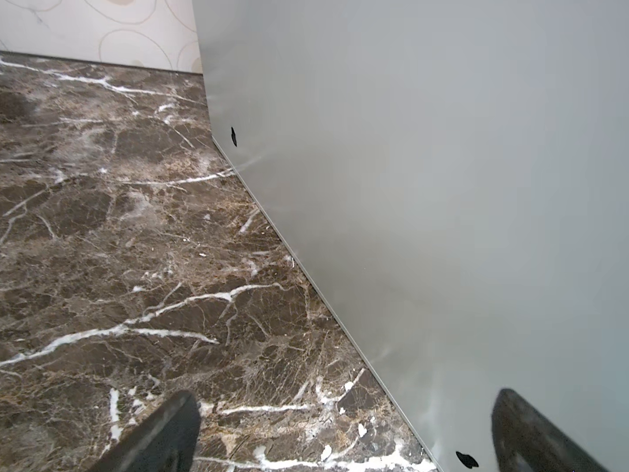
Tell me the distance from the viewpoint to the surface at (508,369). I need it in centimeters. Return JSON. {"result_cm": 15.3}
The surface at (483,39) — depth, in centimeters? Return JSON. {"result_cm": 10.3}
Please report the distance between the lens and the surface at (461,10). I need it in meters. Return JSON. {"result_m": 0.106}
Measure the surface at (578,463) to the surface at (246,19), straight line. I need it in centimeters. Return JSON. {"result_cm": 29.0}
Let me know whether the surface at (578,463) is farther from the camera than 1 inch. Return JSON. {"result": true}
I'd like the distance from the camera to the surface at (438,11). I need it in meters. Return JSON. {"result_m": 0.113}
